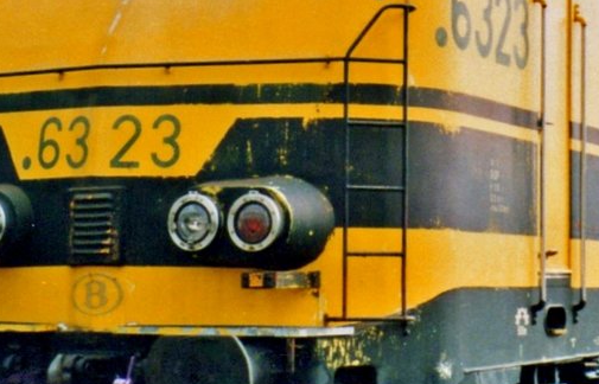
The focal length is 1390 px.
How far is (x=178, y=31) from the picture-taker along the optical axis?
619 centimetres

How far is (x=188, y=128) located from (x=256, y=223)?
68 cm

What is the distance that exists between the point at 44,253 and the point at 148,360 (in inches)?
41.8

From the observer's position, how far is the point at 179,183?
238 inches

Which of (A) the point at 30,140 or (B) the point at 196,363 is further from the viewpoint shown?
(A) the point at 30,140

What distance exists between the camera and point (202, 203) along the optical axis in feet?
18.7

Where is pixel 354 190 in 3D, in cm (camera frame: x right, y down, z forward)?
(23, -1, 587)

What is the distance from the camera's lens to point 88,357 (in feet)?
18.9

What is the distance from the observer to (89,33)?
6.35 m

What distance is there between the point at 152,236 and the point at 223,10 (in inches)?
41.7

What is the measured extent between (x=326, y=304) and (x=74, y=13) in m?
1.86

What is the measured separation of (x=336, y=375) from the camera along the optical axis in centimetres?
569

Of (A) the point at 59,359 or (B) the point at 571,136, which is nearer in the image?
(A) the point at 59,359

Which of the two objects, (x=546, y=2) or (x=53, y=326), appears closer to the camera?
(x=53, y=326)

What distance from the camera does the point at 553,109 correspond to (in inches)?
278

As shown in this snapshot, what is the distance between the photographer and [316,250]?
5.71 metres

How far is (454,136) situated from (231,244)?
3.88ft

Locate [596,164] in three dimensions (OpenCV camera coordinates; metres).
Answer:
(1.62, -0.15, 7.55)

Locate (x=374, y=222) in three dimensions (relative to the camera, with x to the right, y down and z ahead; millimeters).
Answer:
(319, 129, 5909)

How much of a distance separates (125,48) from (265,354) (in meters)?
1.63

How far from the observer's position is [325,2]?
239 inches
